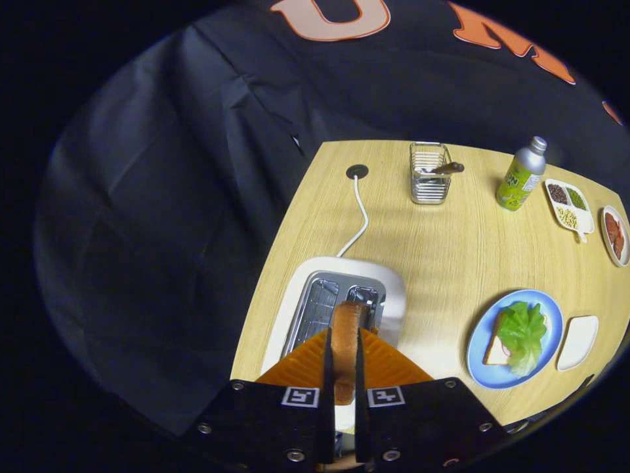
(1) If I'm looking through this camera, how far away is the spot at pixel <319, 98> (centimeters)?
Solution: 63.2 centimeters
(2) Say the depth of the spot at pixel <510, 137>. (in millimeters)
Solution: 355 millimeters
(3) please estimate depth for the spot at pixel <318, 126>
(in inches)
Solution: 31.1 inches
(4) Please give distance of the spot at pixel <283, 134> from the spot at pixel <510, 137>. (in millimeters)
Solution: 813 millimeters
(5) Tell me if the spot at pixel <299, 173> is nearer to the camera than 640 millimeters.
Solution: No
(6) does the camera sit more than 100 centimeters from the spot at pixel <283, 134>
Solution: No
